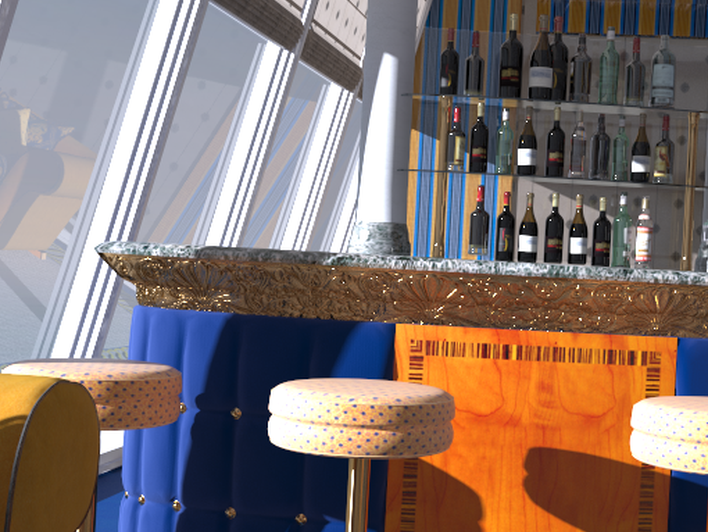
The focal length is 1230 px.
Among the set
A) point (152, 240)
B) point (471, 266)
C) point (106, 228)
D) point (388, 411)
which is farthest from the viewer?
point (152, 240)

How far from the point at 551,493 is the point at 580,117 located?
163 cm

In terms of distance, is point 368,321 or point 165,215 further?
point 165,215

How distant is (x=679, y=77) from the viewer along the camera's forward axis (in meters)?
4.33

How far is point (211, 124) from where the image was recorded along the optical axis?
2813cm

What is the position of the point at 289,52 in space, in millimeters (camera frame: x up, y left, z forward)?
(1172, 349, 6821)

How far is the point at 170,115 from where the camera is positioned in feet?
17.7

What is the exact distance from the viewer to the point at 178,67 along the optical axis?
5.36m

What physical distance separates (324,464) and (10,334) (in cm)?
2366

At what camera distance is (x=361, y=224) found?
4.31 meters

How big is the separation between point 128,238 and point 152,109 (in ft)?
1.84

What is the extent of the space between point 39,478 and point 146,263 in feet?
4.26

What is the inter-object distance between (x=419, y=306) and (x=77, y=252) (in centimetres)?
2411

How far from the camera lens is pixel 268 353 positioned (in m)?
3.08

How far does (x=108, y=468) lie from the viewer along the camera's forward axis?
5841mm

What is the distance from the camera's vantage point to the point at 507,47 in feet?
13.8

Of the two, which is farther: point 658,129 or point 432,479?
point 658,129

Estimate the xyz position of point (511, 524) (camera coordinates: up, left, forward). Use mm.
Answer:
(-633, -386, 2998)

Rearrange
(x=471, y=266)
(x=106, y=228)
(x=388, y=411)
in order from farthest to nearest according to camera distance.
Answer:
(x=106, y=228), (x=471, y=266), (x=388, y=411)

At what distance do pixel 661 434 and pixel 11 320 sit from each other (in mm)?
24387

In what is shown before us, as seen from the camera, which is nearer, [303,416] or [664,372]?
[303,416]

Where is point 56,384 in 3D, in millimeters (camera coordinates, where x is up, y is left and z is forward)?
(-182, 456, 1967)

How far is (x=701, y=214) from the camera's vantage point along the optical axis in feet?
14.2
